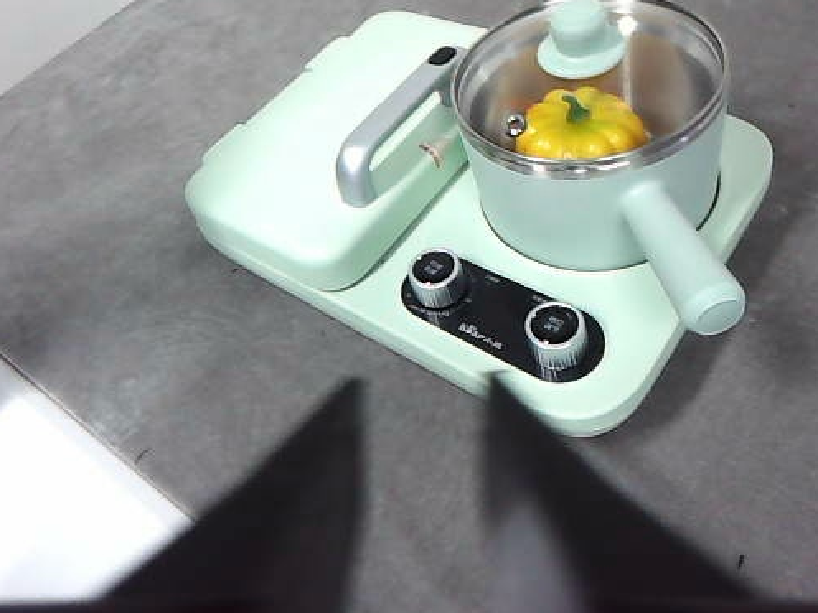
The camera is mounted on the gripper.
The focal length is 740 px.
**Distance from the pot at x=627, y=208 to the mint-green knob at x=582, y=46? Tell me briefly.**
~93 millimetres

**Compared to 70 millimetres, is the mint-green knob wider? (yes/no)**
no

**Compute the depth of the lid at x=642, y=50 in camera coordinates. Tell me briefly.**
Roughly 456 millimetres from the viewpoint.

**What's the z-distance of the mint-green knob from the camera? Tell me briefly.**
Around 413 millimetres.

